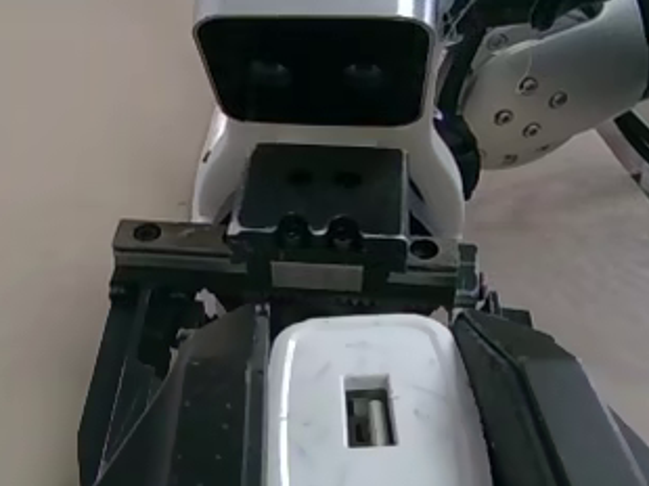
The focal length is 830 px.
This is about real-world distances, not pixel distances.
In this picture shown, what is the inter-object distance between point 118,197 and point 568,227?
16.2cm

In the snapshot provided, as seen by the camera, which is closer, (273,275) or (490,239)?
(273,275)

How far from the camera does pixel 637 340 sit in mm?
241

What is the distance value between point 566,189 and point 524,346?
0.243m

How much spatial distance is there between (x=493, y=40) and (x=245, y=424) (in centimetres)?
19.2

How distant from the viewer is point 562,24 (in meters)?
0.245

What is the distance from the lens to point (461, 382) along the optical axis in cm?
8.7

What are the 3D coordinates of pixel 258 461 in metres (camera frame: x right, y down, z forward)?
(-0.006, 0.019, 0.070)

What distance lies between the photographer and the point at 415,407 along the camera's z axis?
0.083 metres

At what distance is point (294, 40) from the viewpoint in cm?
14.2

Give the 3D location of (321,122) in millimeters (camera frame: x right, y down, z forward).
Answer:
(-1, -24, 170)

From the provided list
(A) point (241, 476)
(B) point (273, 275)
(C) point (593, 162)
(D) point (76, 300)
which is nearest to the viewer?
(A) point (241, 476)

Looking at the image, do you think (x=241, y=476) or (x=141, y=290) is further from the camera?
(x=141, y=290)

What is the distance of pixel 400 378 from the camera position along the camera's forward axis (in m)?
0.087

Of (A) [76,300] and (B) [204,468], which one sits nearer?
(B) [204,468]

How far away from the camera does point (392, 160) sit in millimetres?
176

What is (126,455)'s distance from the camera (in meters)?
0.071

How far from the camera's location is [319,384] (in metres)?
0.087

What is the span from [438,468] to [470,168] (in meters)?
0.155

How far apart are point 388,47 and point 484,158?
0.435 ft

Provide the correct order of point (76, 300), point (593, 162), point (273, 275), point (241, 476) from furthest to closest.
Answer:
point (593, 162) > point (76, 300) > point (273, 275) > point (241, 476)

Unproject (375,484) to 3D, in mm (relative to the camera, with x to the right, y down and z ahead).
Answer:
(5, 22, 74)

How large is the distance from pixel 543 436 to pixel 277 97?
0.339ft
